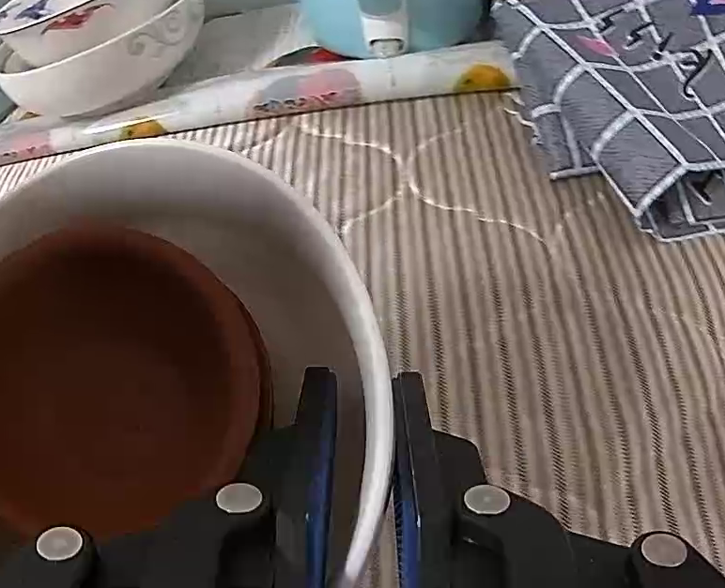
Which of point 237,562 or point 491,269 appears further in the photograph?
point 491,269

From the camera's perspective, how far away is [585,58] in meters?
0.29

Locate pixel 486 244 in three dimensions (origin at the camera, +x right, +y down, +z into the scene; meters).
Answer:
(0.067, -0.026, 0.306)

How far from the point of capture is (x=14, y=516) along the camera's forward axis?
9.5 cm

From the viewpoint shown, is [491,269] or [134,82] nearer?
[491,269]

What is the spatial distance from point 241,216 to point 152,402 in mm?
45

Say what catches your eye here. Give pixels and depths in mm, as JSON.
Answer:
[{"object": "brown bowl", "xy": [97, 359], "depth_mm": 118}]

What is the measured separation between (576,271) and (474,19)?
0.23 metres

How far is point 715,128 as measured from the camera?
29.1 centimetres

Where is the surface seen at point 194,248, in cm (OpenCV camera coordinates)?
(-4.0, -1.0, 13.2)

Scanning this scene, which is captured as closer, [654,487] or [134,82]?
[654,487]

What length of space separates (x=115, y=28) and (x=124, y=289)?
336mm

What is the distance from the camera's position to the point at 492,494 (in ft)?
0.27

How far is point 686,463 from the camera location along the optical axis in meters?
0.22

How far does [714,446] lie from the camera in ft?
0.73

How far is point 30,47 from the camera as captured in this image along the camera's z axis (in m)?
0.35

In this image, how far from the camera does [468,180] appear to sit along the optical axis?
336 mm

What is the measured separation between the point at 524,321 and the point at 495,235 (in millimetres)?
56
